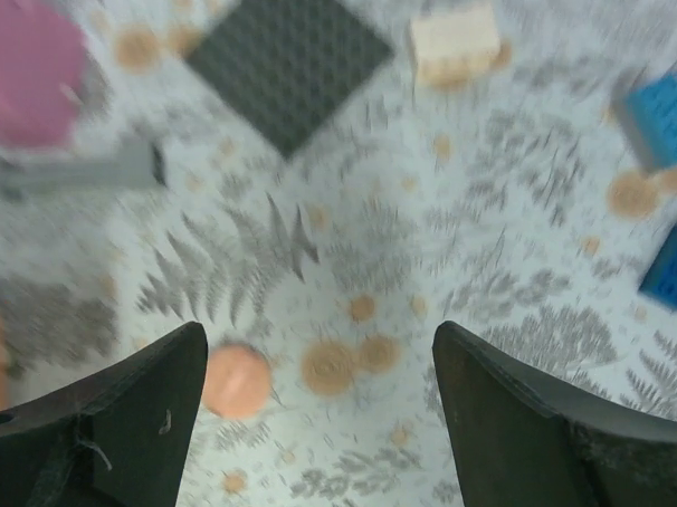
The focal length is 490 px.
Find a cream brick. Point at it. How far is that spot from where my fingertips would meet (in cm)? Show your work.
Where the fingertips would meet: pixel (319, 333), depth: about 14.9 cm
Cream brick: pixel (454, 39), depth: about 37.1 cm
Forward = object depth - fingertip depth = 37.1 - 14.9 = 22.2 cm
Right of the fingertips: about 10.3 cm
Down from the fingertips: about -19.9 cm
Distance = sqrt(forward^2 + right^2 + down^2) = sqrt(22.2^2 + 10.3^2 + (-19.9)^2) = 31.5 cm
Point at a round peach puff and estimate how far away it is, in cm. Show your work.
Pixel: (237, 380)
Opposite edges: (232, 419), (244, 345)
Apparent span = sqrt((244 - 232)^2 + (419 - 345)^2) = 75 px
Physical span: about 5.8 cm
Distance = focal length * physical span / apparent span = 490 * 5.8 / 75 = 37.9 cm
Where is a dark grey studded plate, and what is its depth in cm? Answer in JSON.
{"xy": [288, 61], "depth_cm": 39.7}
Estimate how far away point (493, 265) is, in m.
0.387
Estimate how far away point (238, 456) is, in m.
0.388
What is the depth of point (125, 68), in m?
0.411
